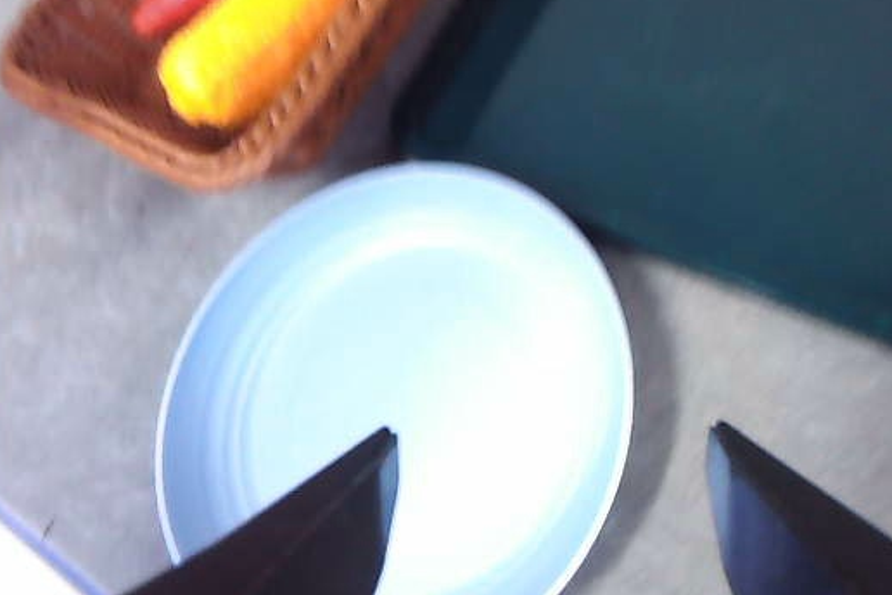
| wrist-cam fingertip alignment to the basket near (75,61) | 0.247 m left; 0.022 m up |
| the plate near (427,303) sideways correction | 0.054 m left |
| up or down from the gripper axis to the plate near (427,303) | down |
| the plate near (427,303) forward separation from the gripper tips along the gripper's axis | 0.206 m |
